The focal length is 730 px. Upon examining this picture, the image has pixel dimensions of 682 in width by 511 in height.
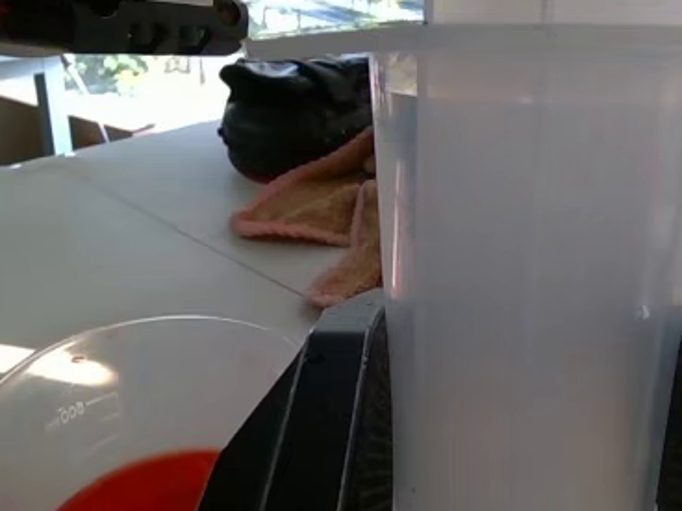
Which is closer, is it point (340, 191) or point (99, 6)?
point (99, 6)

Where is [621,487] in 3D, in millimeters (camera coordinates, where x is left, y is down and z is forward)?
(-32, 27, 80)

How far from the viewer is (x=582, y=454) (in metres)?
0.079

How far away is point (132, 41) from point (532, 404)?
0.271 ft

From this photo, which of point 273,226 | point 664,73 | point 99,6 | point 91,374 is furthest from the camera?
point 273,226

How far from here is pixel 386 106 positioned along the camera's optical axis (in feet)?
0.251

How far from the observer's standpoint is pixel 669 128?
69 mm

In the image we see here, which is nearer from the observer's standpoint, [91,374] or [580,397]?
[580,397]

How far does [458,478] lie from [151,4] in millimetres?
84

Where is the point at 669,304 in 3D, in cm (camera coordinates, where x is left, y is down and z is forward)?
(-3.5, 0.5, 7.5)

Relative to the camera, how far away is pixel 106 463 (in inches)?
9.57

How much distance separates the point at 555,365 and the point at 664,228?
1.8 centimetres

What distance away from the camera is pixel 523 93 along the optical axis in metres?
0.069

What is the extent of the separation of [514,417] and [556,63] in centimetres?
3.8

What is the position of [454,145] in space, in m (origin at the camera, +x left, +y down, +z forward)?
(-0.011, -0.011, 0.073)

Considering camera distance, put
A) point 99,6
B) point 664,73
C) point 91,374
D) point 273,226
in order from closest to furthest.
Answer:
point 664,73, point 99,6, point 91,374, point 273,226

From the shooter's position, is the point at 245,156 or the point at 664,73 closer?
the point at 664,73

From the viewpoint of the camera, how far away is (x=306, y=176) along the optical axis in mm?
607

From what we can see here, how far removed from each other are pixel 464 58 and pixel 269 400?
3.9 centimetres

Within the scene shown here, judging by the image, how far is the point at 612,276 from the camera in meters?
0.073

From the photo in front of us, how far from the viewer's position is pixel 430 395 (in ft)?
0.268

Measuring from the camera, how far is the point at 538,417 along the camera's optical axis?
0.078 meters
